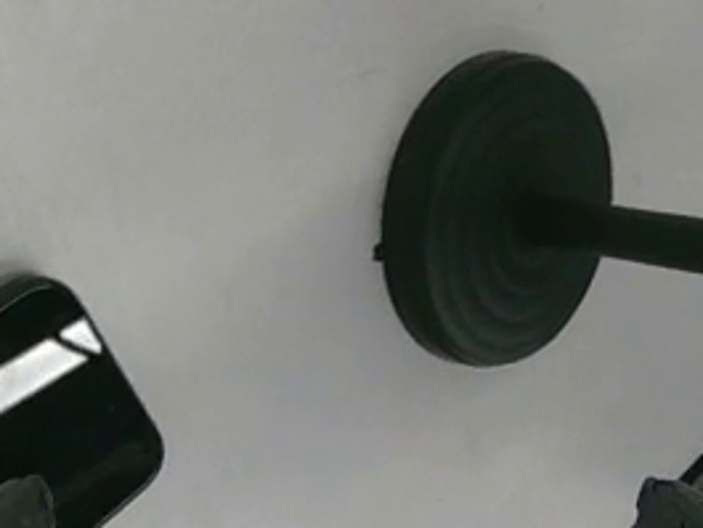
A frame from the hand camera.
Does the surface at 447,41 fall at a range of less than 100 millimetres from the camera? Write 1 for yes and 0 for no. 0
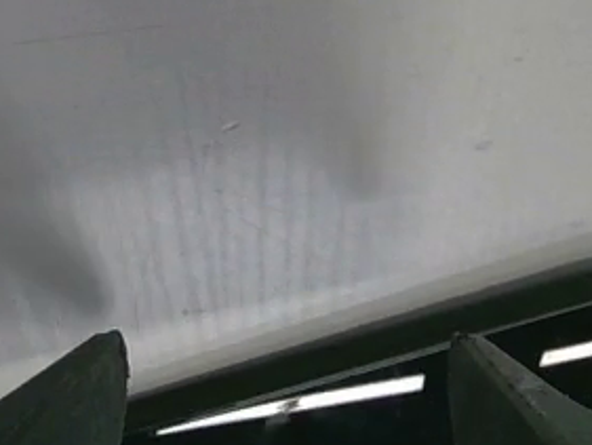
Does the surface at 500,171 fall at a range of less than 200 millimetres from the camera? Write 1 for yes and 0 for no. 1
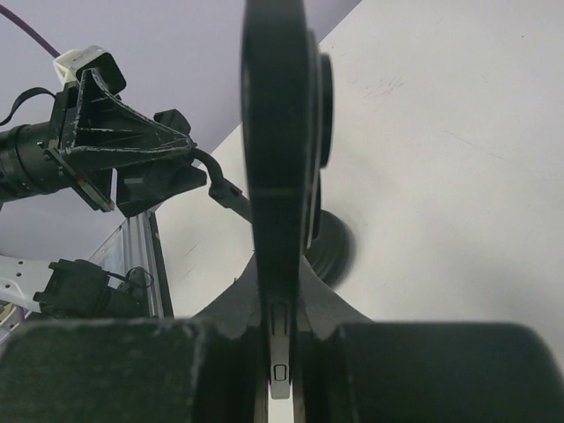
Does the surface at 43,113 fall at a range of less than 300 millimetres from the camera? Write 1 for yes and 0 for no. 0
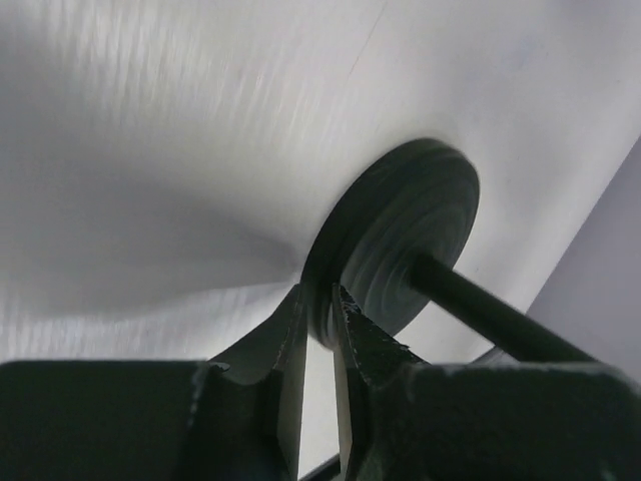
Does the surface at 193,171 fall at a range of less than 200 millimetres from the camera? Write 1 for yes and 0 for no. 1
